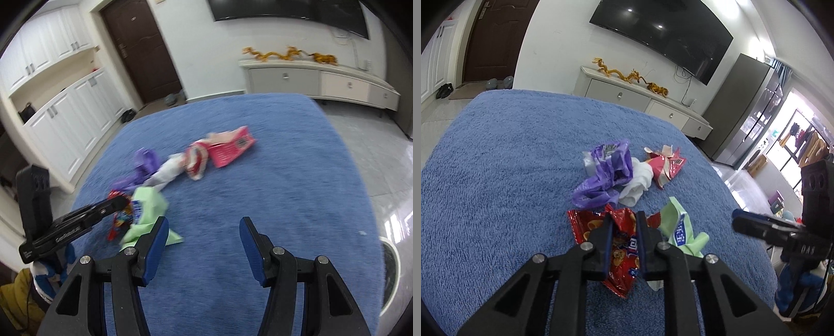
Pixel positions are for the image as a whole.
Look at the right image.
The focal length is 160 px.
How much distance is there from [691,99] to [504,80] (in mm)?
2283

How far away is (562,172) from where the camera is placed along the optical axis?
17.1 cm

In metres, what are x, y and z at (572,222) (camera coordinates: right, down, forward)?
(-0.042, 0.040, 0.120)

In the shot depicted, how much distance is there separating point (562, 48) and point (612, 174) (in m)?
1.391

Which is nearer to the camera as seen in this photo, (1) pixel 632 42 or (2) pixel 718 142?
(1) pixel 632 42

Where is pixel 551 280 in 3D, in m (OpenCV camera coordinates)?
(-0.037, 0.054, 0.060)

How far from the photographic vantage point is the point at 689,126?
69.55 inches

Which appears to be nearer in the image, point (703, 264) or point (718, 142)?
point (703, 264)

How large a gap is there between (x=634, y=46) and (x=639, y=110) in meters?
0.645

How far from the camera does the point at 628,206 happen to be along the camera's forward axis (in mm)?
175

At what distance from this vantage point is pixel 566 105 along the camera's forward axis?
0.965 feet

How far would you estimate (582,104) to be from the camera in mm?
325

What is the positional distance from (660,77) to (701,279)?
5.851 feet

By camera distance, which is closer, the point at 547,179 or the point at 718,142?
the point at 547,179

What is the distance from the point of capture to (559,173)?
168 millimetres

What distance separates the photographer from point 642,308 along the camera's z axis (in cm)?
9.8

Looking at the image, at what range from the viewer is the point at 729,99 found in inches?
66.25
